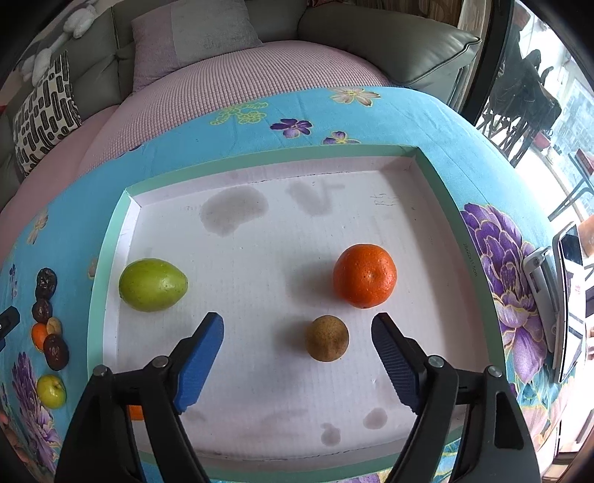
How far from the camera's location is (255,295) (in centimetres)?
15.4

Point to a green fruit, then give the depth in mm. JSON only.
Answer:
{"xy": [152, 284], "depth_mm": 127}

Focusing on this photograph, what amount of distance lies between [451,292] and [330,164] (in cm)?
15.0

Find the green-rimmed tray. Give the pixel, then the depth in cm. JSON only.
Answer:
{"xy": [111, 260], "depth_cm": 15.6}

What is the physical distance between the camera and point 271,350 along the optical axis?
0.450ft

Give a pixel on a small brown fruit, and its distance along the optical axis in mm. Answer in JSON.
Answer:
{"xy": [327, 338], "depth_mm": 119}

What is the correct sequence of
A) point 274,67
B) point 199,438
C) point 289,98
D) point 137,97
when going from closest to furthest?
point 199,438
point 289,98
point 274,67
point 137,97

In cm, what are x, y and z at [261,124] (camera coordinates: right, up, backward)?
(-4.2, 16.3, -24.7)

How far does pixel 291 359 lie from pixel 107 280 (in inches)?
6.58

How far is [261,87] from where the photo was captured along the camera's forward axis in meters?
0.314

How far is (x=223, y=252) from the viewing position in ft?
0.558

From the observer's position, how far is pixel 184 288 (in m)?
0.144

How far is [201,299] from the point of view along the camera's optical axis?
15.4 cm

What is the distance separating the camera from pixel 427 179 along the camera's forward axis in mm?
174

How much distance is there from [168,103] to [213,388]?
0.471 m

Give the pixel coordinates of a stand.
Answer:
(541, 291)

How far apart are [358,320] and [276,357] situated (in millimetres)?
59

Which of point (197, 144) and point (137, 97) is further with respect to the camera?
point (137, 97)

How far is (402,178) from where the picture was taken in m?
0.196

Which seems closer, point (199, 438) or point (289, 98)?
point (199, 438)

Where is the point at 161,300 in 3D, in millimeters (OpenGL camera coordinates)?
(-90, -30, -131)
